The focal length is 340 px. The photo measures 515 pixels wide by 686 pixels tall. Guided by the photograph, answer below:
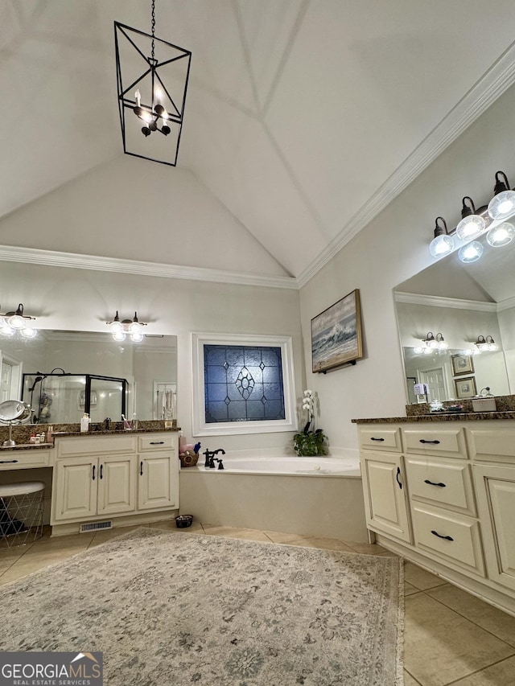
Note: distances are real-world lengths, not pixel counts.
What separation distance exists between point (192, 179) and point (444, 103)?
10.2 ft

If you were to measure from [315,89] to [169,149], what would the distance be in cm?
213

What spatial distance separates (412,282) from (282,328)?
2.07 m

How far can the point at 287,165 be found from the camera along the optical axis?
3473 mm

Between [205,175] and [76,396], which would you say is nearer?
[76,396]

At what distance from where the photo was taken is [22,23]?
92.8 inches

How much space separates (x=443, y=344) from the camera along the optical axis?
2.50m

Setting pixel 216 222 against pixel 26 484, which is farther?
pixel 216 222

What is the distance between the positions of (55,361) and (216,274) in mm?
2092

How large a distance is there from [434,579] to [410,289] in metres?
1.98

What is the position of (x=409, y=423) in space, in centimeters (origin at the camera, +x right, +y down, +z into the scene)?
(93, 49, 212)

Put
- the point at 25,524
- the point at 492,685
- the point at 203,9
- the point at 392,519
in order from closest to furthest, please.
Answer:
the point at 492,685 → the point at 392,519 → the point at 203,9 → the point at 25,524

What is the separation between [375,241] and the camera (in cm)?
322

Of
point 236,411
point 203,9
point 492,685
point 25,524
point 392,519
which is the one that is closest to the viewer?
point 492,685

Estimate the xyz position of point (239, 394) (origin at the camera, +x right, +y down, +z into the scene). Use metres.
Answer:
(-0.23, 0.65, 4.33)

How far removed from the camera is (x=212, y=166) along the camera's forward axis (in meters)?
4.18

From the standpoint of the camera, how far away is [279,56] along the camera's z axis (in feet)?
8.86

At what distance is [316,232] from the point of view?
12.8 ft

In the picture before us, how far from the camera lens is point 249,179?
395cm

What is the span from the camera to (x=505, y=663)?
130 centimetres

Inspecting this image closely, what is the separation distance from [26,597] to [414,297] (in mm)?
3218

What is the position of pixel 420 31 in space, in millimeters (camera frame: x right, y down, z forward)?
(998, -1907, 2111)

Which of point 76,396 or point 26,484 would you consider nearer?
point 26,484
